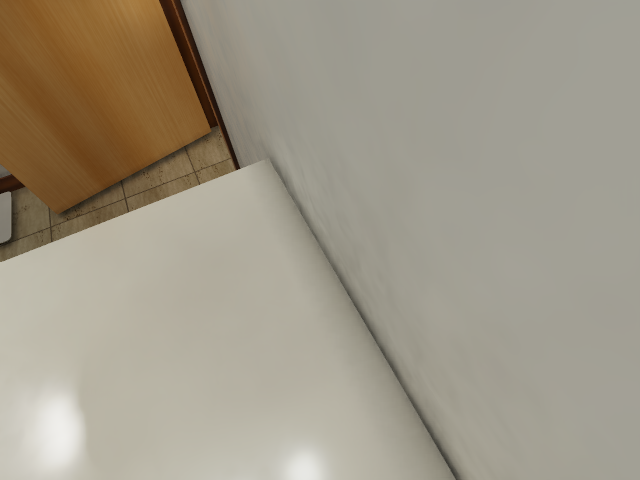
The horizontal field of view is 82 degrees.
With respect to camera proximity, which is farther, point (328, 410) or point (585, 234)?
point (328, 410)

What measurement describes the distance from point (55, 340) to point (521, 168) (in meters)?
0.406

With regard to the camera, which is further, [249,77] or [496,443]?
[249,77]

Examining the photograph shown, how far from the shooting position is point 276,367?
31.5 centimetres

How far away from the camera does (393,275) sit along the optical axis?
211mm

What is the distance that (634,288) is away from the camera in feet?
0.250

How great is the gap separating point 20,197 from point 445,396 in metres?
2.054

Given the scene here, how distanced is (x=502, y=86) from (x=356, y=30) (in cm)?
7.2

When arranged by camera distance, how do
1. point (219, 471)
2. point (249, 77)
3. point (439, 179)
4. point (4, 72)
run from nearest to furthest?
point (439, 179) → point (219, 471) → point (249, 77) → point (4, 72)

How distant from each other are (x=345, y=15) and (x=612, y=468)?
17.3cm

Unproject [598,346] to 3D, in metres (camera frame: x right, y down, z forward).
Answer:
(0.070, 0.027, 0.092)

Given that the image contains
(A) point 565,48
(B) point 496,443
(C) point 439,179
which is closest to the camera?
(A) point 565,48

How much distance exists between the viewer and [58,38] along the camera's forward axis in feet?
3.903

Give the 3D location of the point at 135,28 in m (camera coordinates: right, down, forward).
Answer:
(-0.662, -0.759, 1.309)

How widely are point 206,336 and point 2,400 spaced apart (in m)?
0.179

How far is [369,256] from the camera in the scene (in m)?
0.239

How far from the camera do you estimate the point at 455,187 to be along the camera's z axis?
12.0cm

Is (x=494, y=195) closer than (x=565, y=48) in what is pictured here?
No

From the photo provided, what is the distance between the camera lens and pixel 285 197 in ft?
1.369

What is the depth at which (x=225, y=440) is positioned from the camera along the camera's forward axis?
0.942ft

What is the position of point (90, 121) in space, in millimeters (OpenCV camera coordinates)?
(-890, -459, 1413)

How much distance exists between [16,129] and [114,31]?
486mm

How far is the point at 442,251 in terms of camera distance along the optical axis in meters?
0.146
